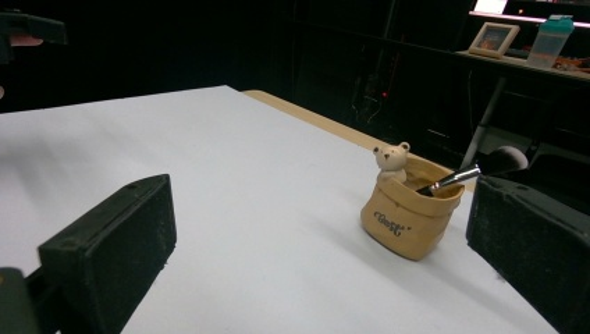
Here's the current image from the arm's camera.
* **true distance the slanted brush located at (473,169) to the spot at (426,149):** 1987mm
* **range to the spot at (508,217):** 73mm
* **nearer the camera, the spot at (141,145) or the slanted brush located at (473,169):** The slanted brush located at (473,169)
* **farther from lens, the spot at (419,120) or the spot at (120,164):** The spot at (419,120)
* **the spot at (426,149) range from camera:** 2102mm
